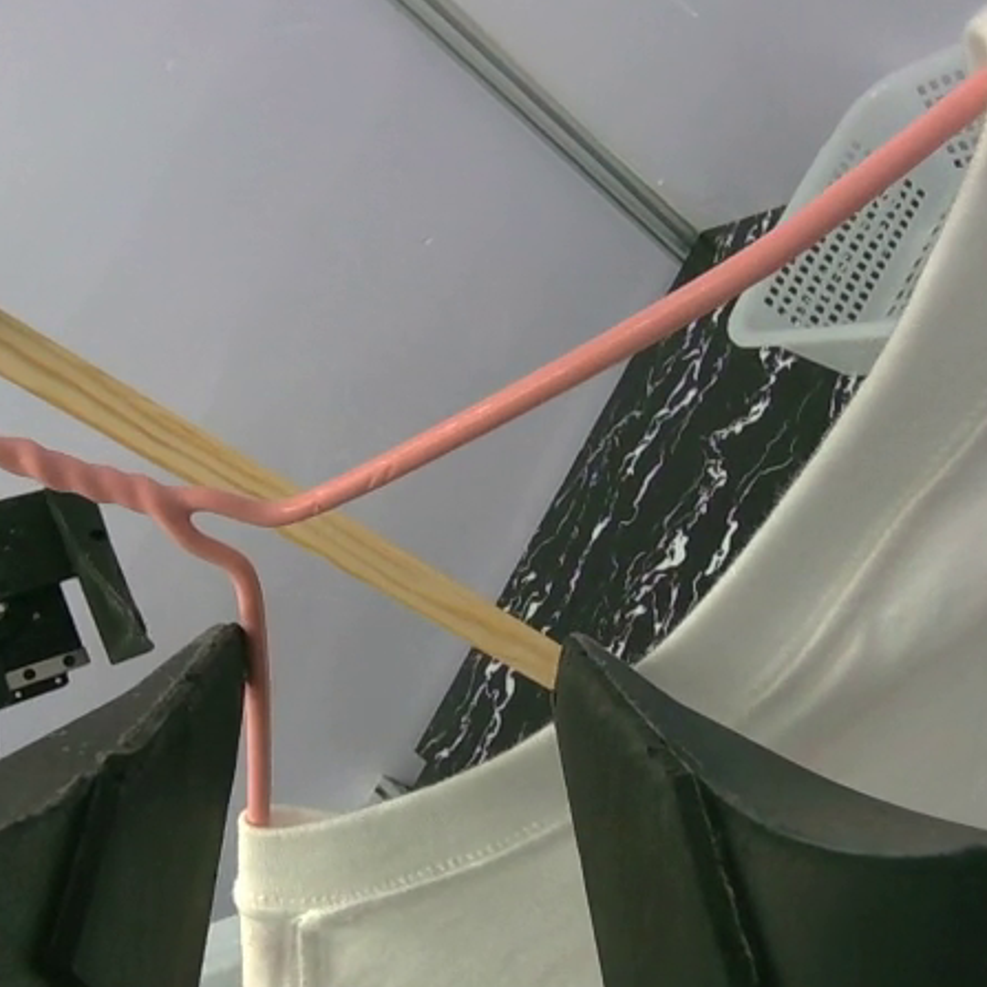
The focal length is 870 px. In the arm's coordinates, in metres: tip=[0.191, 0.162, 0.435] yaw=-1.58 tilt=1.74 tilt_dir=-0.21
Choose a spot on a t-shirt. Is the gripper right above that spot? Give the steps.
T-shirt: at (897, 637)
Going straight down, the gripper lands: right of the picture
Error right in the picture ≈ 0.052 m (measured in the arm's xy plane; from this camera angle, the point appears left of the landing spot)
Error up in the picture ≈ 0.014 m
Picture right, in the arm's axes = (cos(yaw), sin(yaw)) = (cos(-1.58), sin(-1.58)) = (-0.009, -1.000)
Picture up, in the arm's axes = (-sin(yaw), cos(yaw)) = (1.000, -0.009)
Move = error right × picture right + error up × picture up = 0.052 × (-0.009, -1.000) + 0.014 × (1.000, -0.009) = (0.014, -0.052) m
New position = tip + move = (0.191, 0.162) + (0.014, -0.052) = (0.205, 0.110) m
Distance to move = √(0.014² + (-0.052)²) = 0.054 m
Lined up (within 0.02 m)? 0.054 ≥ 0.02, so no
